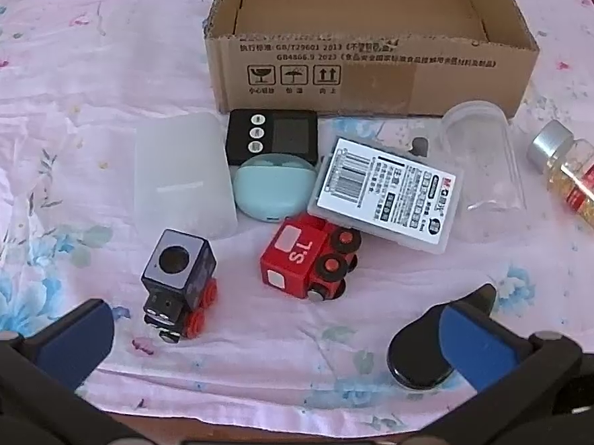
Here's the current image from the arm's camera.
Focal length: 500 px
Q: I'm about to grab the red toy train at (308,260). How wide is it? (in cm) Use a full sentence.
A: The estimated width of the red toy train at (308,260) is 5.0 cm.
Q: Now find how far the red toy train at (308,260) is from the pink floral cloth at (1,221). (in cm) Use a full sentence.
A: The distance of the pink floral cloth at (1,221) from the red toy train at (308,260) is about 23.0 cm.
